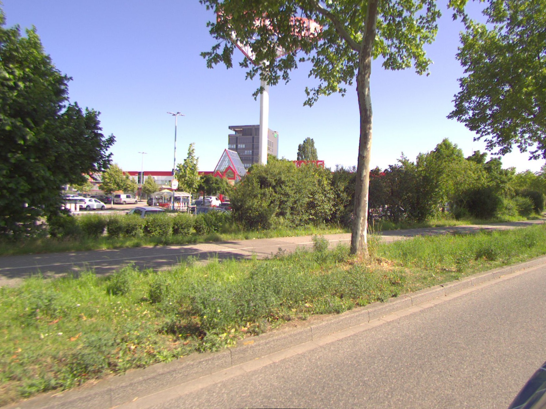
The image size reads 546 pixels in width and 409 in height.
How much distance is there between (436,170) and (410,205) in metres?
3.26

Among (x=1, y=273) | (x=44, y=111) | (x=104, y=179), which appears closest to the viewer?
(x=1, y=273)

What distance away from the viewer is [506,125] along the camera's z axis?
700 inches

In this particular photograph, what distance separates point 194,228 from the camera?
18.0 meters

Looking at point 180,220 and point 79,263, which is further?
point 180,220

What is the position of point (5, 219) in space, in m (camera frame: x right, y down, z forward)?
(-7.05, 0.38, 9.06)

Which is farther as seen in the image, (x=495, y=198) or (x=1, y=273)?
(x=495, y=198)

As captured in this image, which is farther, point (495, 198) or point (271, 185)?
point (495, 198)

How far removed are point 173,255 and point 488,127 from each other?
21132 millimetres

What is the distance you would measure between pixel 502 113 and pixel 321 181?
10.7 m

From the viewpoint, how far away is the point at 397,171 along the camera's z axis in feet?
68.5

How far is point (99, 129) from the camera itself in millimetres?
12356

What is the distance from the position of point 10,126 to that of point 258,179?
27.6 ft

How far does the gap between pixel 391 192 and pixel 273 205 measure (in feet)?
41.3

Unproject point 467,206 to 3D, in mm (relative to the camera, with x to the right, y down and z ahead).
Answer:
(18286, 215, 31547)

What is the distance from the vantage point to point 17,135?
8584mm

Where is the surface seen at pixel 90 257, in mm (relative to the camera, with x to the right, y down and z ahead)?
(-4302, 1215, 8087)

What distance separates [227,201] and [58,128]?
653 cm

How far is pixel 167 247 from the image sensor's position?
32.5 feet

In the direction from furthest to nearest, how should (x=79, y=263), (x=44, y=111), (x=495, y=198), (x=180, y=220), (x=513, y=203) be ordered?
(x=513, y=203) > (x=495, y=198) > (x=180, y=220) > (x=44, y=111) > (x=79, y=263)

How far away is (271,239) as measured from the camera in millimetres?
12248

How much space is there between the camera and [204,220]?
14071 mm

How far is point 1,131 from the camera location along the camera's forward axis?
861cm
